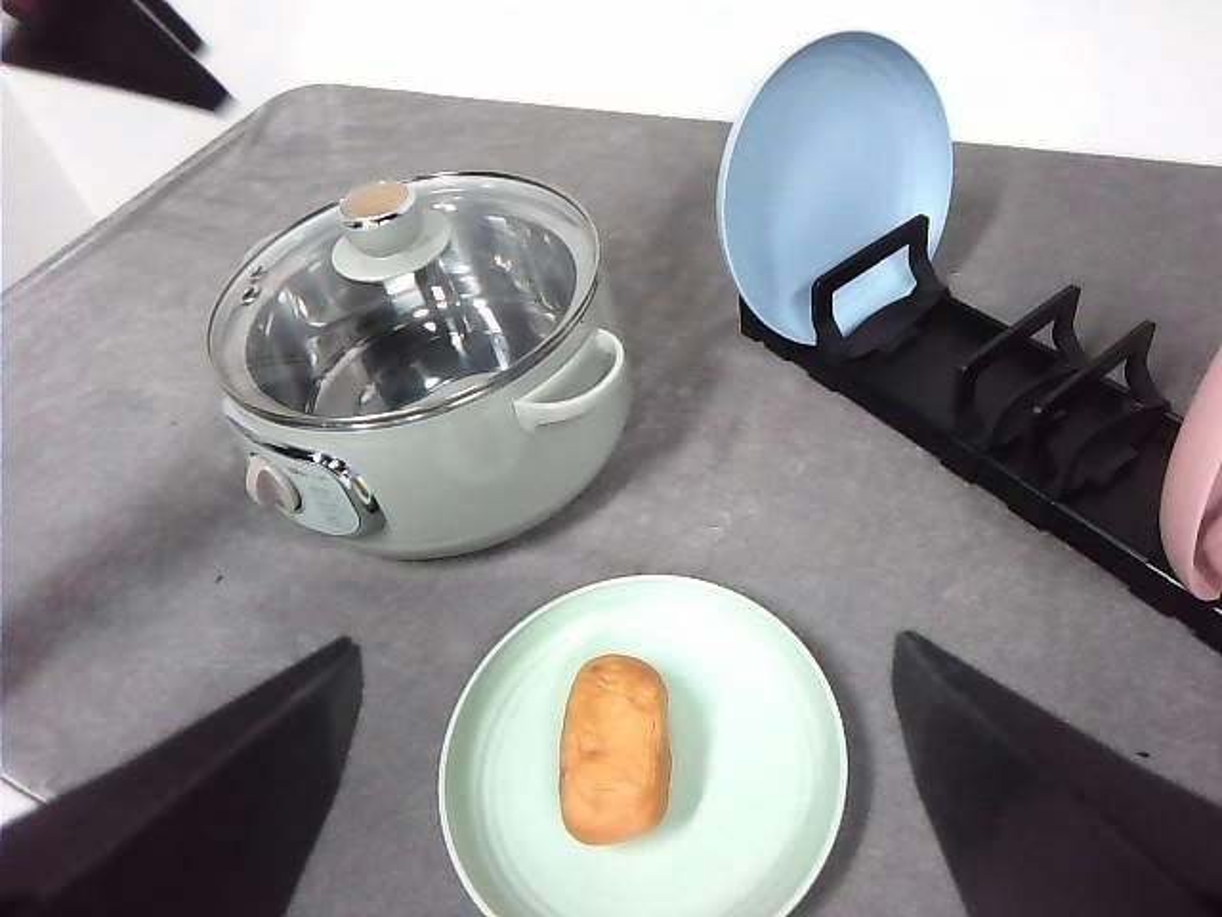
Looking at the picture, is the black dish rack at 1100,425 down or up from the green plate at 739,845? Just say which.
1) down
2) up
2) up
Is the green plate at 739,845 supposed to come closer to the camera or go farther from the camera to get to the blue plate at 837,148?
1) farther
2) closer
1) farther
If the black dish rack at 1100,425 were picked up and set down at the green plate at 739,845, which way would it have moved across the image: left or right?
1) left
2) right
1) left
Is the potato more than 3 cm wide from edge to edge?
1) No
2) Yes
2) Yes
To get the black dish rack at 1100,425 to the potato, which way does it have to go in the frame: down or up?
1) up
2) down
2) down
